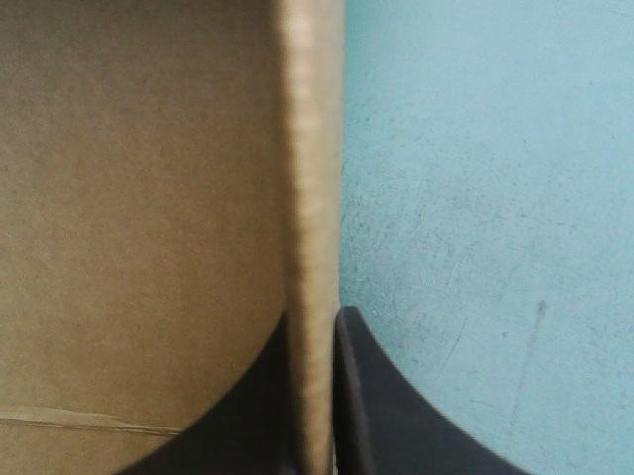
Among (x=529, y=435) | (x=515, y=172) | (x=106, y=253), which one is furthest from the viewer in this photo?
(x=515, y=172)

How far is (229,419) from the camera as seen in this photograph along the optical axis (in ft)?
0.24

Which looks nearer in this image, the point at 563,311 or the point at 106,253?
the point at 106,253

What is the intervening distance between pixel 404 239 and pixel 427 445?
0.36 m

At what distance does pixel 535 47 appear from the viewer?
1.541 feet

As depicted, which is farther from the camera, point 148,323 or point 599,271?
point 599,271

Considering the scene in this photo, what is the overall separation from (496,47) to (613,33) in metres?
0.11

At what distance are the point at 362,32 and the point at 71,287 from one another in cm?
39.1

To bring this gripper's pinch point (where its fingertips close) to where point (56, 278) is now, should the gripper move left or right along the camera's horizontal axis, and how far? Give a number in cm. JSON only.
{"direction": "left", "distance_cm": 9.9}

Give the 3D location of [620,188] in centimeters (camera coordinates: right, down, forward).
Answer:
(25.8, -2.2, 41.9)

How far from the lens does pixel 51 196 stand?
0.18 meters

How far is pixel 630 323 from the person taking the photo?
0.38 meters

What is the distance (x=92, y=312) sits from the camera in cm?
18.9

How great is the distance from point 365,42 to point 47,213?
37.8 cm

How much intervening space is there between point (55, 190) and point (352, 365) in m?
0.14

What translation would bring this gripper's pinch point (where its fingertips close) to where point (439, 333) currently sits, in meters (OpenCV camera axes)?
(0.097, 0.063, 0.269)

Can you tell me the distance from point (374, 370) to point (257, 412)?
2.4cm

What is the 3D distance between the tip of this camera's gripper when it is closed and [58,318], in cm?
12.1

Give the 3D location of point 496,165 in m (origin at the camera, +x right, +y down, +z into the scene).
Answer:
(0.160, -0.043, 0.433)

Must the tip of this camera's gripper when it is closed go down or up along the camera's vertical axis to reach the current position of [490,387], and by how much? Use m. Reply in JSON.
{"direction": "down", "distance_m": 0.100}

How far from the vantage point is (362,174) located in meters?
0.44

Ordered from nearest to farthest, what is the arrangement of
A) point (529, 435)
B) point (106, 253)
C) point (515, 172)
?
point (106, 253), point (529, 435), point (515, 172)

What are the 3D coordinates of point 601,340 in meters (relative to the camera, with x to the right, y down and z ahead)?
(0.221, 0.098, 0.381)

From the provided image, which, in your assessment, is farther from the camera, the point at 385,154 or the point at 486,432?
the point at 385,154

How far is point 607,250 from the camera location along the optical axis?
403mm

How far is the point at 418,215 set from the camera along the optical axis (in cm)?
42.4

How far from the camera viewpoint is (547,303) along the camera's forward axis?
0.39 meters
